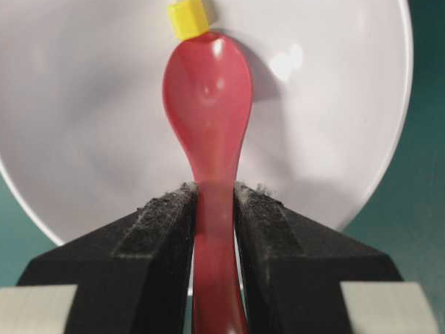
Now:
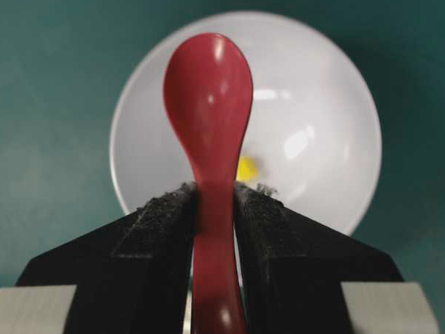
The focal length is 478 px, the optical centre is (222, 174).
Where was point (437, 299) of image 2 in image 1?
[442, 283]
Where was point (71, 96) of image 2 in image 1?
out of view
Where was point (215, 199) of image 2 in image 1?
moved
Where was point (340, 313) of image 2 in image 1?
on the gripper
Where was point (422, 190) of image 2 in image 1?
out of view
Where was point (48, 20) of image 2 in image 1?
out of view
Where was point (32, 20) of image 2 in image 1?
out of view
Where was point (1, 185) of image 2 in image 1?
out of view
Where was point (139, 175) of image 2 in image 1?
[10, 84]
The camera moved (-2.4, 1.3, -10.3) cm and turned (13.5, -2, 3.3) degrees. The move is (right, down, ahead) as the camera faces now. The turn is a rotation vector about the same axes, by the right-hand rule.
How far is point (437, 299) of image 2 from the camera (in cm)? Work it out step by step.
Match in image 1: (442, 283)
Lens distortion: small
Without the rotation = (442, 283) rotated by (-13.5, 2, -3.3) degrees = (493, 399)
Disparity in y = 399 - 299 = 100 px
Pixels from centre = 399 - 174 = 225 px
Depth = (focal length × move down - pixels from centre × move ahead) / disparity = (478 × 1.3 - 225 × (-10.3)) / 100 = (621.4 - (-2317.5)) / 100 = 2938.9 / 100 = 29.4 cm
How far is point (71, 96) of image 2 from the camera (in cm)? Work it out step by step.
Match in image 1: out of view, so can't triangulate
Depth ≈ 34.8 cm
